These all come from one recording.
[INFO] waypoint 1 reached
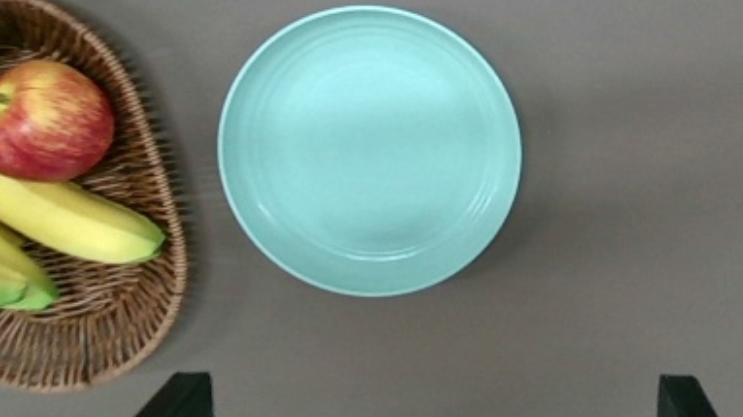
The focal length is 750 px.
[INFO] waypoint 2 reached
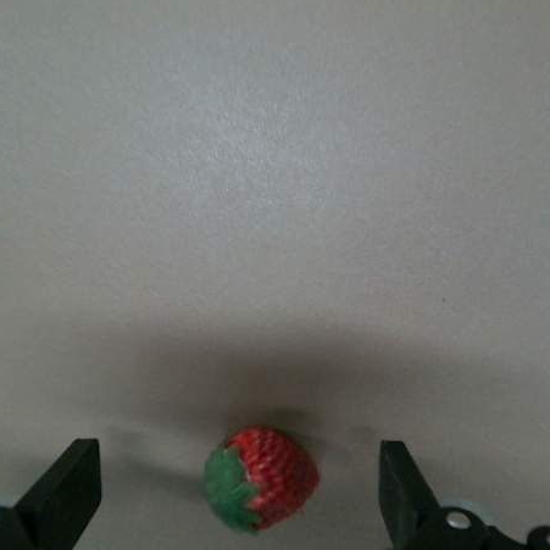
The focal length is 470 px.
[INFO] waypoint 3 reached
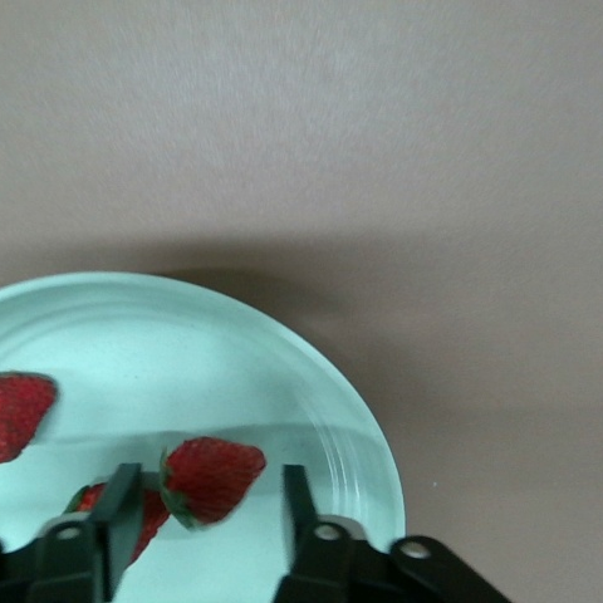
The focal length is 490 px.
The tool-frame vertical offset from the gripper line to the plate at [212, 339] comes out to 2.0 inches up.
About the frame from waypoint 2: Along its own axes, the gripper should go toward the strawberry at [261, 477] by 0.3 inches to the right and 0.1 inches down.
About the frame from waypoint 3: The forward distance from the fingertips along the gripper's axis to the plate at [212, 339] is 0.5 inches.
